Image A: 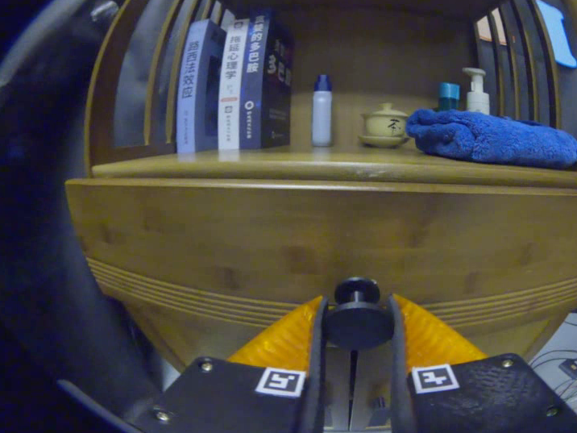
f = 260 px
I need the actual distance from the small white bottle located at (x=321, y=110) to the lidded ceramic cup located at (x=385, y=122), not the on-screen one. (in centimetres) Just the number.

10.2

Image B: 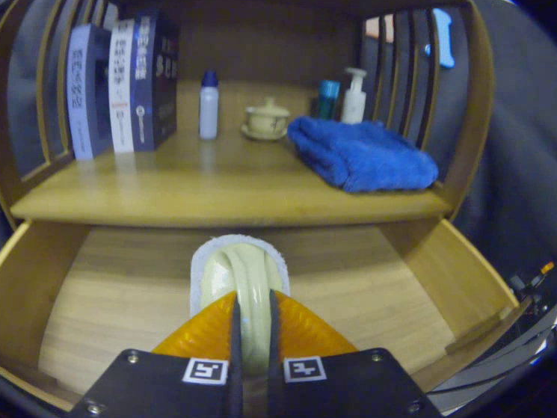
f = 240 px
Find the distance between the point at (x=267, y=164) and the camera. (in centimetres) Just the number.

31.1

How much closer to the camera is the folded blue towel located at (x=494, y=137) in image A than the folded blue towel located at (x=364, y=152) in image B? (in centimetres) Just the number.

8.9

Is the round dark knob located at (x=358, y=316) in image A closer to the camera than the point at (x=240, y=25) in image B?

Yes.

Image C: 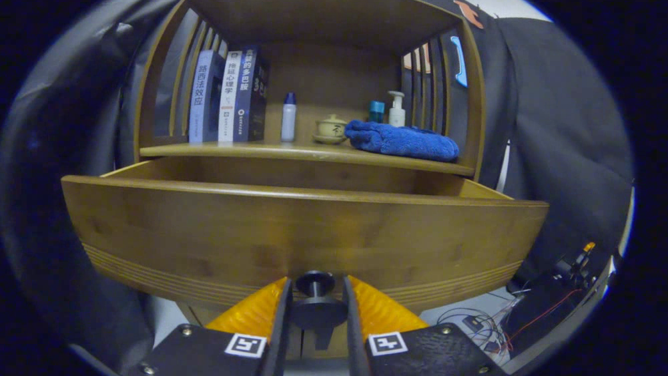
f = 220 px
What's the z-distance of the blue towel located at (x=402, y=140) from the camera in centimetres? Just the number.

32.2

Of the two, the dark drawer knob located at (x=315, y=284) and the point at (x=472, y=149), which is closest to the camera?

dark drawer knob located at (x=315, y=284)

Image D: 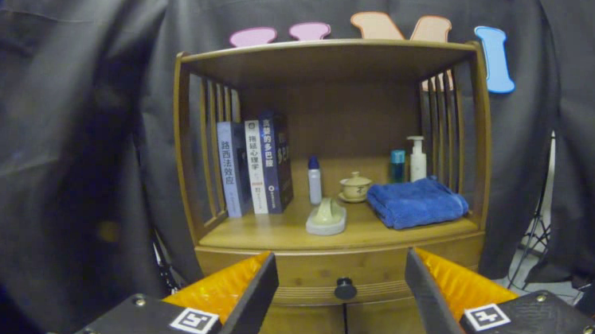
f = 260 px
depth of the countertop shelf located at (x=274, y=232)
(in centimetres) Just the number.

49.4

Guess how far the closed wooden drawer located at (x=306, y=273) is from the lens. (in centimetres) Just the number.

40.9

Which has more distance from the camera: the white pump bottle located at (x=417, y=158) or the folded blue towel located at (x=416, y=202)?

white pump bottle

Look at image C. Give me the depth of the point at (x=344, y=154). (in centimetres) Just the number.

27.6

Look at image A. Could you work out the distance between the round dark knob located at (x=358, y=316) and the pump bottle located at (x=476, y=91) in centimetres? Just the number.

47.5

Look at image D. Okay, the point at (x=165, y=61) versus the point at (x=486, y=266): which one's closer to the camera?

point at (x=165, y=61)

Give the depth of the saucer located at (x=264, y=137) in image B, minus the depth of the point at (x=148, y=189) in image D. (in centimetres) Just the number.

-34.8

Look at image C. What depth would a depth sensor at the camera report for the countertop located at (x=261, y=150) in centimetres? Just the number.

25.9

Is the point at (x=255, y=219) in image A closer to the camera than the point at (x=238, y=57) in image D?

Yes.

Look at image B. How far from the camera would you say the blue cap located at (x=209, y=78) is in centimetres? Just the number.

33.0

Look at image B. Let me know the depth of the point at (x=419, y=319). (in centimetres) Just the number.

23.7

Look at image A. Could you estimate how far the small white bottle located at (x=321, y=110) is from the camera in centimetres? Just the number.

37.9

